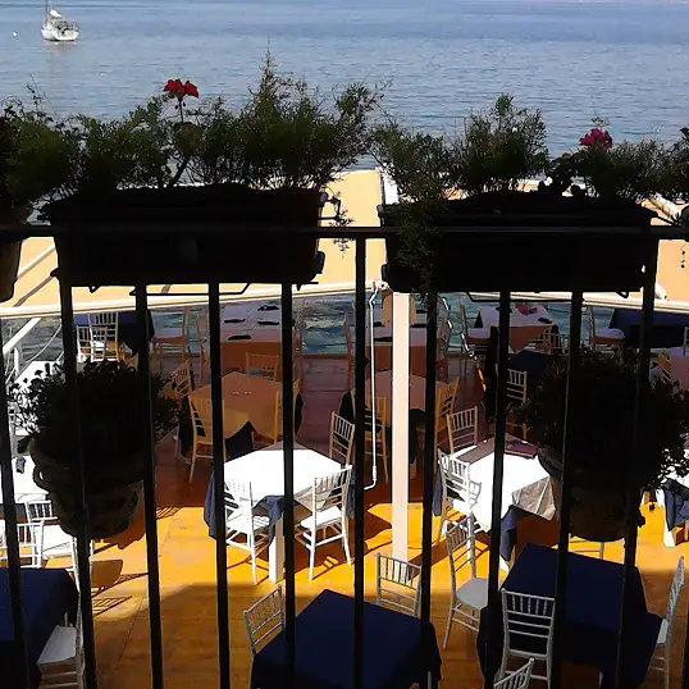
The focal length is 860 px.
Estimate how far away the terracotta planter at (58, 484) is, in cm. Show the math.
Edge pixels: (33, 479), (142, 479)
True size ≈ 23.1 cm
Apparent size = 142 - 33 = 109 px
Distance = focal length × true size / apparent size = 860 × 23.1 / 109 = 182.3 cm
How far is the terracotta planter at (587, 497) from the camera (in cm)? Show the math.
Edge pixels: (539, 449), (623, 539)
True size ≈ 26.2 cm
Apparent size = √((623 - 539)² + (539 - 449)²) = 123 px
Distance = focal length × true size / apparent size = 860 × 26.2 / 123 = 183.2 cm
